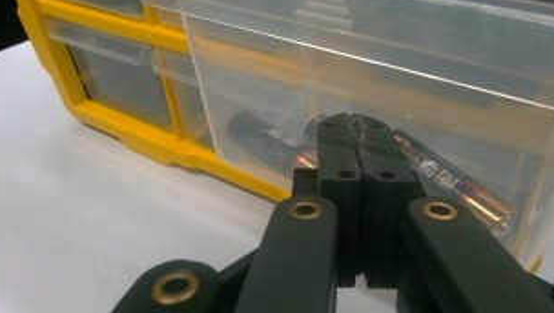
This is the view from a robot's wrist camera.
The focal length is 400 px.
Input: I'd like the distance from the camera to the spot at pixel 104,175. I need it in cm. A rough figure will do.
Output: about 34 centimetres
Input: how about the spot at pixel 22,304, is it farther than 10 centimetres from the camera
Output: yes
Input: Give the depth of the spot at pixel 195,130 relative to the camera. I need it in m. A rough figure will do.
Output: about 0.31 metres
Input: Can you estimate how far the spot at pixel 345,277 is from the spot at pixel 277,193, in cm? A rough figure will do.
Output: about 20 centimetres
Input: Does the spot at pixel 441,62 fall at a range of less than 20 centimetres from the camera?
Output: yes
